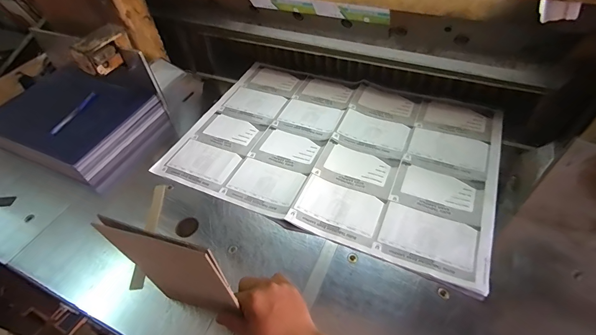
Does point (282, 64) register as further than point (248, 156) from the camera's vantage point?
Yes

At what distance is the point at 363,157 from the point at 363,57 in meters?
0.207

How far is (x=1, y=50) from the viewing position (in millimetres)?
1165

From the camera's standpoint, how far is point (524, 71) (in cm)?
53.4

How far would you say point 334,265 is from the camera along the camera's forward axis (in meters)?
0.507

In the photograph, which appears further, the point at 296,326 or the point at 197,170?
the point at 197,170

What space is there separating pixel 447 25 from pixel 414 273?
38.8 cm

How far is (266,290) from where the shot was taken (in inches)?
16.41

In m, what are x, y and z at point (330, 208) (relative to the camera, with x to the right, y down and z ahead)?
(0.059, 0.074, 0.573)

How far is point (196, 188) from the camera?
623mm

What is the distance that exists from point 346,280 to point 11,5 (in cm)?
176.8

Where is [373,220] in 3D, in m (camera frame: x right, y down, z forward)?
(0.131, 0.092, 0.554)

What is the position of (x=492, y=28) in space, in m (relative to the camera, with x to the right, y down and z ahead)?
(0.293, -0.210, 0.483)

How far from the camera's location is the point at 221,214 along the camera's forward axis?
23.06 inches

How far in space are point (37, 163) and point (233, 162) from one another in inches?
17.68

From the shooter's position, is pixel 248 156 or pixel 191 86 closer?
pixel 248 156

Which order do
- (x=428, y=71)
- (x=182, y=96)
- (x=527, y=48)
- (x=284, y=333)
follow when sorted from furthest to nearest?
(x=182, y=96) > (x=428, y=71) > (x=527, y=48) > (x=284, y=333)

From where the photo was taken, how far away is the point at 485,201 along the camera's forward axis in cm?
55.2

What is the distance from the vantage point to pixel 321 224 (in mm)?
556

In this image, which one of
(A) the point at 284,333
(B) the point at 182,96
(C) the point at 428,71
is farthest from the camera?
(B) the point at 182,96

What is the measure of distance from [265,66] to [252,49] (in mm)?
57

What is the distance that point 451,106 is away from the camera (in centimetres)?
72.9

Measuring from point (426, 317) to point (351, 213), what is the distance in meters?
0.194
